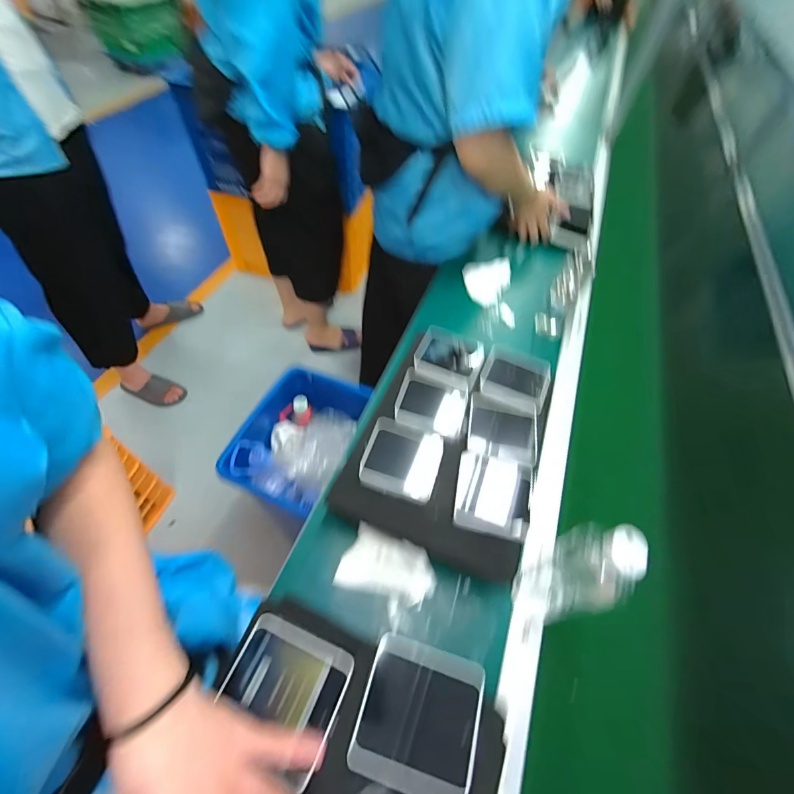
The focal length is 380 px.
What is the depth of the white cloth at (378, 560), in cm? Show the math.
Endpoints: (343, 553), (433, 590)
Real size ≈ 12.8 cm
Size in pixels = √((433 - 343)² + (590 - 553)²) = 97 px
Distance = focal length × real size / size in pixels = 380 × 12.8 / 97 = 50.1 cm
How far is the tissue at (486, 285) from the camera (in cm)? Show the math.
Endpoints: (486, 261), (486, 308)
Real size ≈ 10.4 cm
Size in pixels = 308 - 261 = 47 px
Distance = focal length × real size / size in pixels = 380 × 10.4 / 47 = 84.1 cm
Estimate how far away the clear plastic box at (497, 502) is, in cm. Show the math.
Endpoints: (456, 487), (529, 506)
Real size ≈ 10.0 cm
Size in pixels = √((529 - 456)² + (506 - 487)²) = 75 px
Distance = focal length × real size / size in pixels = 380 × 10.0 / 75 = 50.7 cm
